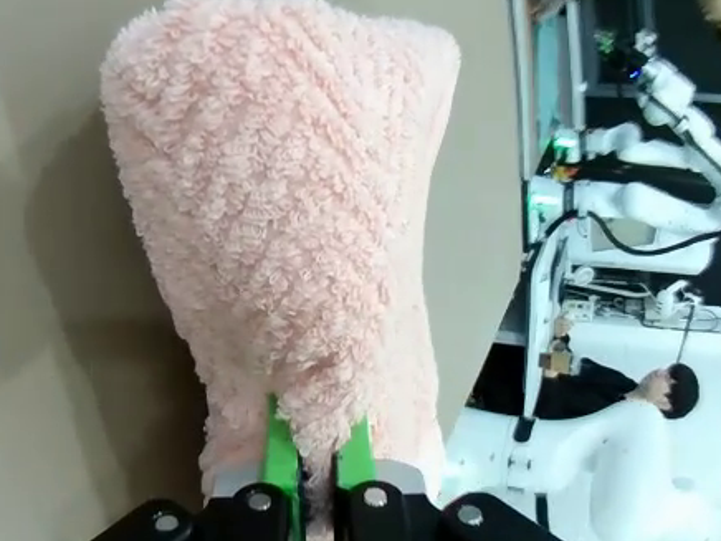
Along the viewing direction, how far away is pixel x=472, y=293? -> 25 inches.
Of the two, pixel x=243, y=531 and the towel @ x=275, y=191, which is closest to the camera? -> Pixel x=243, y=531.
Checking: how far is the towel @ x=275, y=191 from pixel x=243, y=531? -> 3 inches.
In the actual world, pixel x=161, y=159 is how far from pixel x=194, y=63? -> 1 inch.
pixel x=194, y=63 further from lens than pixel x=660, y=35 -> No.
I'd like to know which is nearer the camera: pixel x=124, y=90 or pixel x=14, y=414. -> Pixel x=124, y=90.
